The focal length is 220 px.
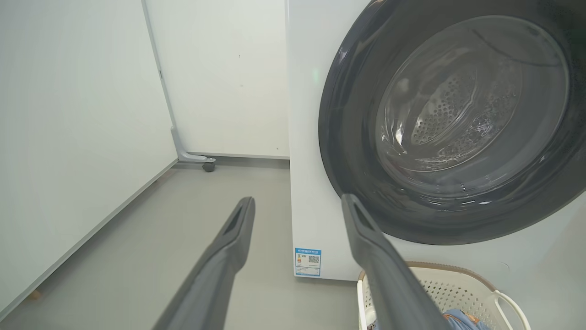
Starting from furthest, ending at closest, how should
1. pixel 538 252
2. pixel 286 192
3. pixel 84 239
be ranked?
pixel 286 192
pixel 84 239
pixel 538 252

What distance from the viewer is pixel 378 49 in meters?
0.298

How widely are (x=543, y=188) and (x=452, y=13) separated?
1.120ft

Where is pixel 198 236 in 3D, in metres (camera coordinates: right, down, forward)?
(-0.327, 0.200, 0.767)

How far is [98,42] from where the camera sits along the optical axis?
624 millimetres

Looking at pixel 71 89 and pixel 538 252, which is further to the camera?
pixel 71 89

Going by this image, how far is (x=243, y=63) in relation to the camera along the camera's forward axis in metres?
0.823

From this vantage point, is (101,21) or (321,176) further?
(101,21)

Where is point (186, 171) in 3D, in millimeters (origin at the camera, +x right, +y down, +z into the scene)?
(-537, -32, 1123)

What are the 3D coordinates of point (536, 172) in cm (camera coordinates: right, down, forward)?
(42.3, -1.0, 37.0)

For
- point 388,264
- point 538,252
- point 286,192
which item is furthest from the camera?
point 286,192

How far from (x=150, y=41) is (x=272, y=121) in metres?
0.538

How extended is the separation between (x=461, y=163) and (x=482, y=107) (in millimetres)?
112

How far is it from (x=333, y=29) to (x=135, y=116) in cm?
80.1

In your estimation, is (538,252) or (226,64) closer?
(538,252)

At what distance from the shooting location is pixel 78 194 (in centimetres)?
63.5

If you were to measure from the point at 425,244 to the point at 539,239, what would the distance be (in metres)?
0.247

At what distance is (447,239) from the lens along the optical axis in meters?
0.437

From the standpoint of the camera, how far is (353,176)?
1.329ft

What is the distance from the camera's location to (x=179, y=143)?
1.029 metres

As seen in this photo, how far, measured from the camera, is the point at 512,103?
364 mm

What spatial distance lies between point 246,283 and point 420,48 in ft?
2.145

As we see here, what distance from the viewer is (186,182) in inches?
41.12
